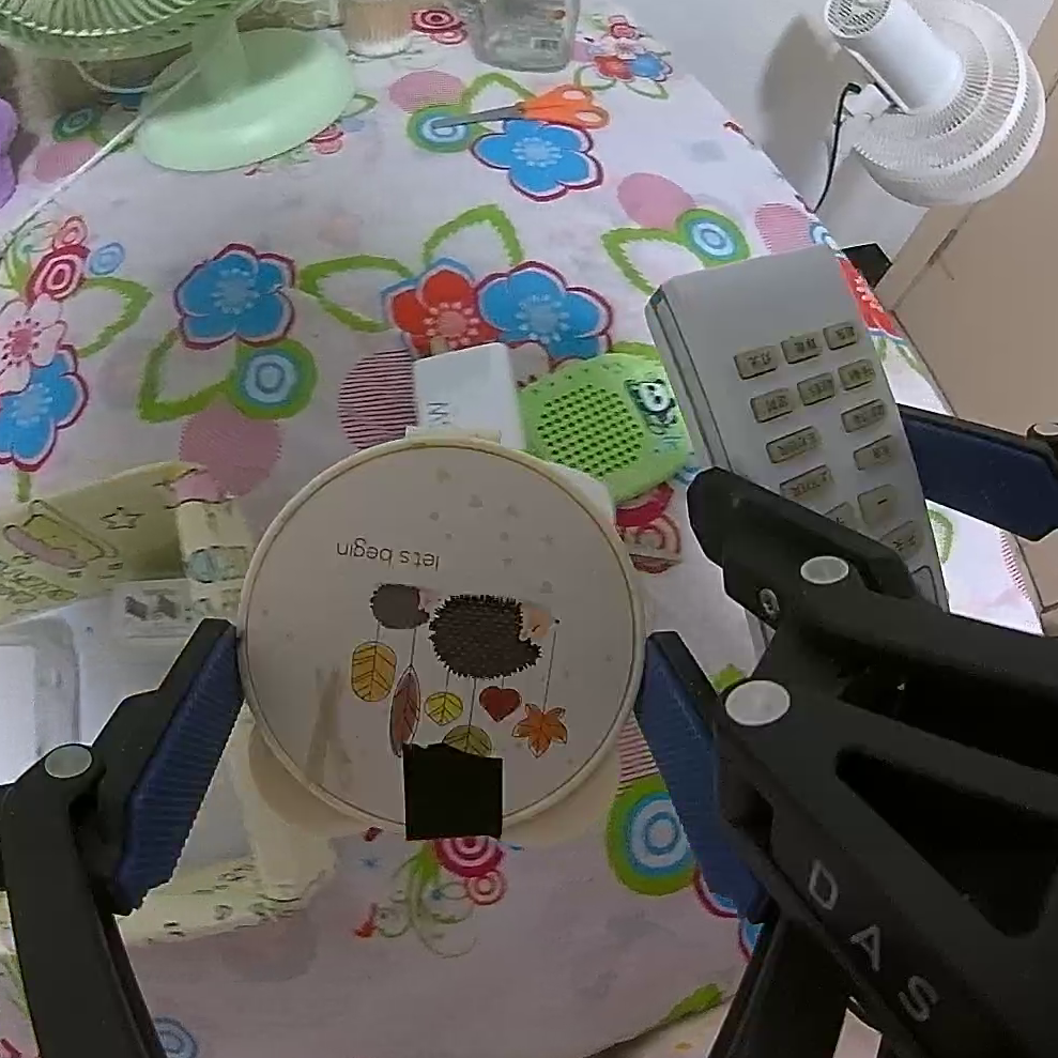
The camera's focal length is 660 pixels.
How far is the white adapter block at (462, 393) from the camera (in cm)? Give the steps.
Physical span ≈ 4.7 cm
Endpoints: (414, 391), (516, 396)
Span in the image = √((516 − 414)² + (396 − 391)²) = 102 px
Depth = focal length × physical span / span in the image = 660 × 4.7 / 102 = 30.4 cm
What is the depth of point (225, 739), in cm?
10.1
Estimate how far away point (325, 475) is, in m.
0.117
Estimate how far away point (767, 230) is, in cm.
37.8
